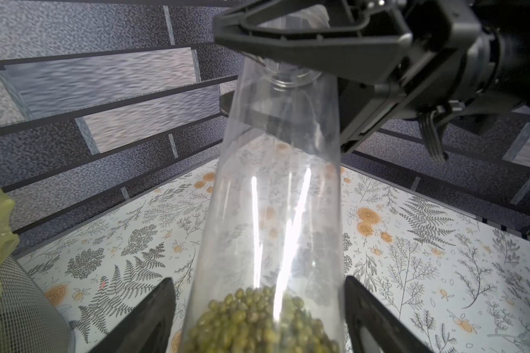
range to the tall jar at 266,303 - 75 millimetres
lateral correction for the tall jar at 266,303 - right 4 millimetres
